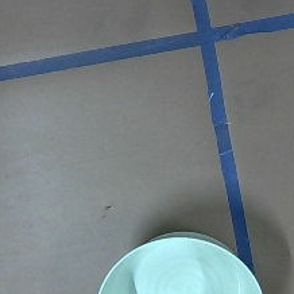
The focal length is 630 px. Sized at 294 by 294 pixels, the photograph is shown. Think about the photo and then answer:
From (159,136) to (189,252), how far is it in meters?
0.09

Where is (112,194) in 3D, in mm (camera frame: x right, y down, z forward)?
(-25, 35, 468)

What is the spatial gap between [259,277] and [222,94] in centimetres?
14.2

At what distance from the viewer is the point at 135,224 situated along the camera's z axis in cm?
47.1

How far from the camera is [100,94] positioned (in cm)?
45.4

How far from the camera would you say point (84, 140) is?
1.516ft

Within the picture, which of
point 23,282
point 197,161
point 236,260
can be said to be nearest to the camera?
point 236,260

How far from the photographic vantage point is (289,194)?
452 mm

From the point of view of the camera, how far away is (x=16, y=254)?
1.599 feet

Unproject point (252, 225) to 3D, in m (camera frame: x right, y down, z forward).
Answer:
(0.078, 0.059, 0.460)

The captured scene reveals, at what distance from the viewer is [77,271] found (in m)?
0.48

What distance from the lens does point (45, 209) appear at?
47.7cm

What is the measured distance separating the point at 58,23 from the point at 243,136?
0.15 m

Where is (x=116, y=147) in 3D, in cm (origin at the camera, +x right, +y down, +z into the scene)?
(-2.1, 0.1, 46.0)

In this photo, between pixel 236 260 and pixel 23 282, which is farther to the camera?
pixel 23 282

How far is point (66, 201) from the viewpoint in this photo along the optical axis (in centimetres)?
47.4

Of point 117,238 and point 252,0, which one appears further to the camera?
point 117,238

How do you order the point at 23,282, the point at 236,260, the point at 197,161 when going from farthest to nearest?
1. the point at 23,282
2. the point at 197,161
3. the point at 236,260

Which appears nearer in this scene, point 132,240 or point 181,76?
point 181,76

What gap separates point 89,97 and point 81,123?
2.0 centimetres

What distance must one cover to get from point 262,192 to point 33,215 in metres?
0.17

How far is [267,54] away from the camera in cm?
43.2

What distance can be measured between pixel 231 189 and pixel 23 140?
0.15 meters
